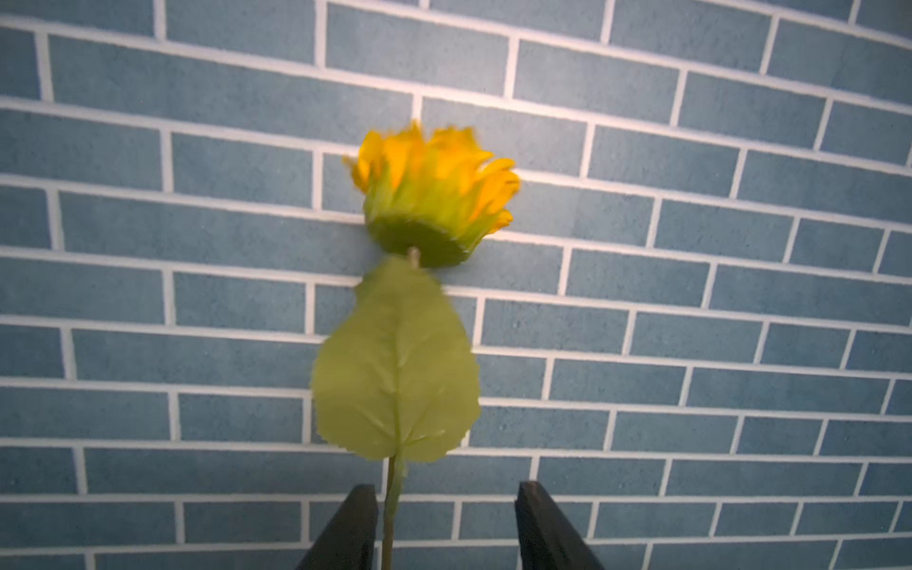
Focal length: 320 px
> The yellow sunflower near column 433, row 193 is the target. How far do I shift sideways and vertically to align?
0.006 m left, then 0.064 m up.
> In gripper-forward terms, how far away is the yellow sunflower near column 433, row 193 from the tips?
Around 0.092 m.
